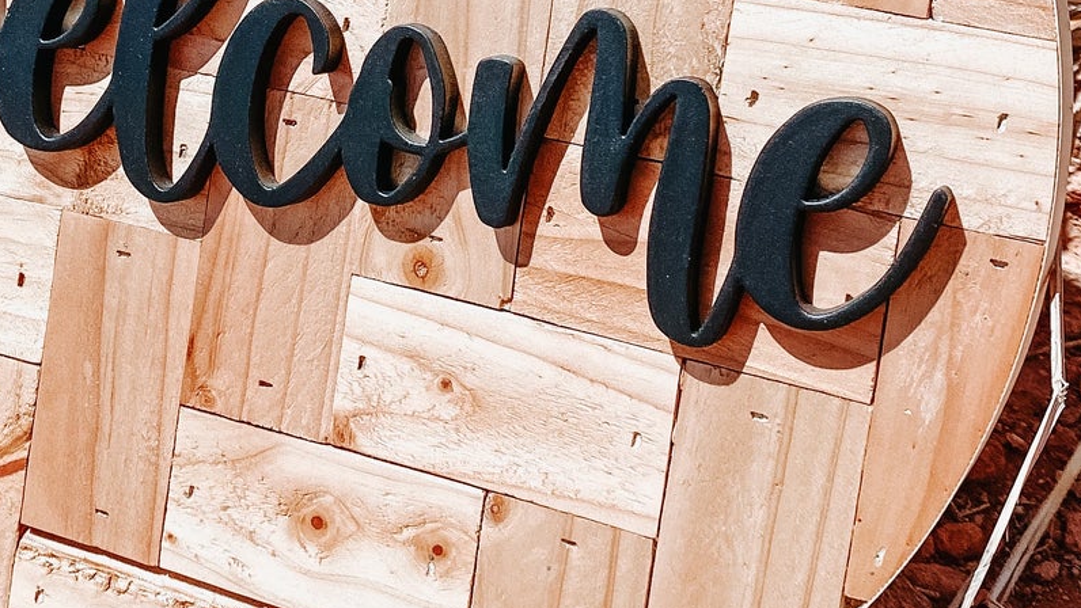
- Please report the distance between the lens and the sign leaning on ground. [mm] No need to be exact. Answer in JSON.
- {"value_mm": 745}
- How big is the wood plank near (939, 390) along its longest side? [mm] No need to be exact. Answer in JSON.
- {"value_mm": 112}
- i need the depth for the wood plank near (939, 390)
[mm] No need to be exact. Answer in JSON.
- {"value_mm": 683}
